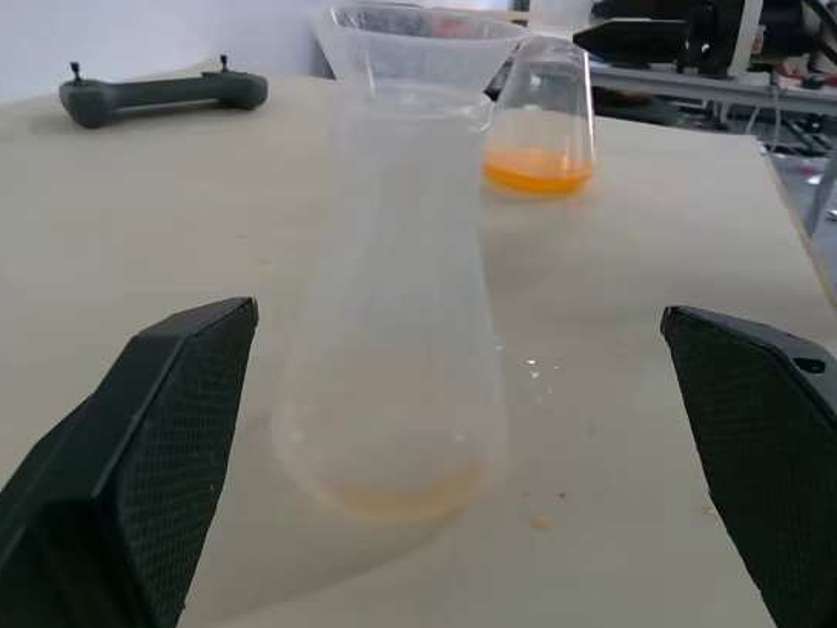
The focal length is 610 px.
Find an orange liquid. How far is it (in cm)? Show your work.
Location: (533, 171)
Edges: (536, 193), (539, 150)
Size in pixels = √((539 - 536)² + (193 - 150)²) = 43 px
Physical size ≈ 3.4 cm
Distance = focal length × physical size / size in pixels = 610 × 3.4 / 43 = 48.2 cm
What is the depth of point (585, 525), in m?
0.202
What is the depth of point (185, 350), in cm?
7.4
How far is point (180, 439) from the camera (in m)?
0.070
